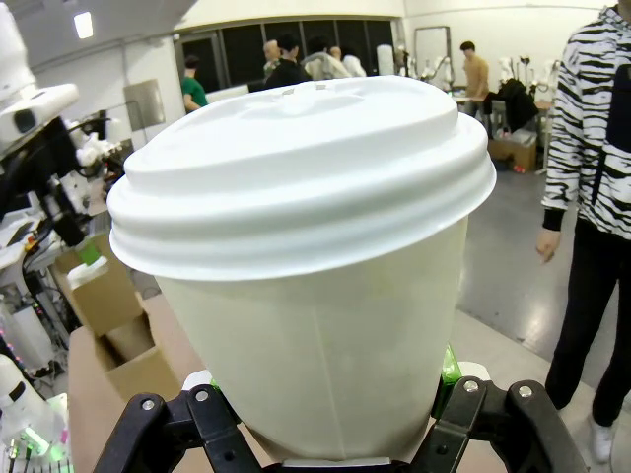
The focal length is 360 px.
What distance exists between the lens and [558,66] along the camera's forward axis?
3422 millimetres

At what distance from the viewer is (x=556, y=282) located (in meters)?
2.000

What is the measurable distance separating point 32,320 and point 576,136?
2.791 m

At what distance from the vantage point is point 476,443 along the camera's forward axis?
0.435m

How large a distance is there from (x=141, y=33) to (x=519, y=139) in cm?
574.7

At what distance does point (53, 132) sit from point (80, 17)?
13.646 feet

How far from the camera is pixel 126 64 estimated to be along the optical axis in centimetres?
484.1

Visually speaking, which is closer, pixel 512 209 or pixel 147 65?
pixel 512 209

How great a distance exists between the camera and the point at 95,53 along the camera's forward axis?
4493 millimetres

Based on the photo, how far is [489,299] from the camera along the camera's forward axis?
6.564 feet

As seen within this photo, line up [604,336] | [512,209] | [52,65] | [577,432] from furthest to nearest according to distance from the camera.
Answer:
[52,65] → [512,209] → [604,336] → [577,432]

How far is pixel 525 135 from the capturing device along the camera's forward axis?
3.874 m

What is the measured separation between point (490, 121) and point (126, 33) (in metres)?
5.347

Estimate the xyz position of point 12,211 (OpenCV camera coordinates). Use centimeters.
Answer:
(-250.0, -27.2, 218.2)

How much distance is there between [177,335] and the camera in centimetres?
76.1

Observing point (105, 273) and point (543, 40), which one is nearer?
point (105, 273)

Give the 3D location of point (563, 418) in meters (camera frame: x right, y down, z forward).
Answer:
(1.053, 0.740, 1.134)

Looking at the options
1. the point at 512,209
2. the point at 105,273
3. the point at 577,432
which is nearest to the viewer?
the point at 105,273

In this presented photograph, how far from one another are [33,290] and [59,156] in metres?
2.079

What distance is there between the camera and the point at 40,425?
0.594 meters

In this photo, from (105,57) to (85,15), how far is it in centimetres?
211.3

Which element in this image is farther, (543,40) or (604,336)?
(543,40)

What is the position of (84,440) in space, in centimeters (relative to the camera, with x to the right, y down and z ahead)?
(-43.6, 37.1, 50.1)
